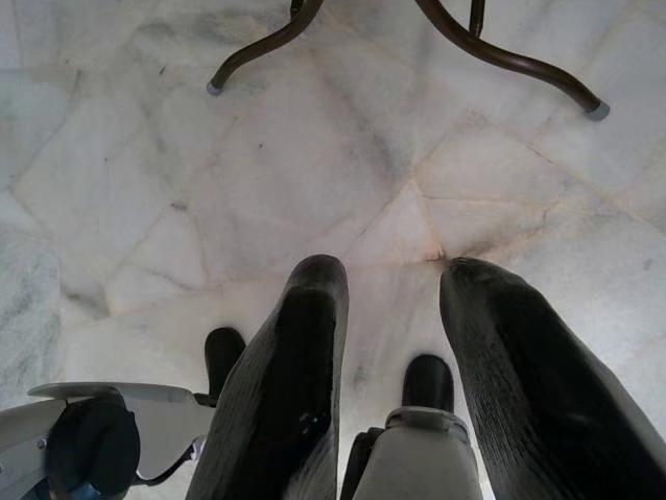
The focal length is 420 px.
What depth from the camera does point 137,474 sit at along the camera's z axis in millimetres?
380

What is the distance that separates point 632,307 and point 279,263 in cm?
52.8

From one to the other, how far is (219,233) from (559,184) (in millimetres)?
556

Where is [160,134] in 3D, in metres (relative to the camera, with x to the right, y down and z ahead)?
(-0.332, -0.222, 0.805)

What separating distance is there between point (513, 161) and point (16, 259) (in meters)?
0.939

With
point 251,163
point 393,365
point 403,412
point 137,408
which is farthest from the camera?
point 251,163

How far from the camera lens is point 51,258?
0.811 m

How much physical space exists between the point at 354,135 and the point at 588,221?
1.268 feet

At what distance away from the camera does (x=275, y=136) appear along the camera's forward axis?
2.456ft

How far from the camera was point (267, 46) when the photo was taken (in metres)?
0.637

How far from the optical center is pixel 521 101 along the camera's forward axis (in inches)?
26.16

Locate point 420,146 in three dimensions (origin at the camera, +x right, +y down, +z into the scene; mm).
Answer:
(143, -169, 688)

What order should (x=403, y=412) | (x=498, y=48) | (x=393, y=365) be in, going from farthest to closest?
(x=393, y=365)
(x=498, y=48)
(x=403, y=412)

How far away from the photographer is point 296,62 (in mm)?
762

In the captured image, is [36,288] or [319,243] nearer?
[319,243]

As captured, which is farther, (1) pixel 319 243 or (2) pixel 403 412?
(1) pixel 319 243

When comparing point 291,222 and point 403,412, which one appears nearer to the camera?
point 403,412

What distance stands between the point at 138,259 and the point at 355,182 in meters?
0.419

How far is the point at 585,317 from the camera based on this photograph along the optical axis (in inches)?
23.66

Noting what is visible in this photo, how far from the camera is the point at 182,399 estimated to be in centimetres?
45.7

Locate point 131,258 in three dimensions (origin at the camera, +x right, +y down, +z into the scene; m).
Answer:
(-0.370, 0.016, 0.770)

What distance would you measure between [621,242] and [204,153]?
697mm

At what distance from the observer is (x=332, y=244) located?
0.693 meters
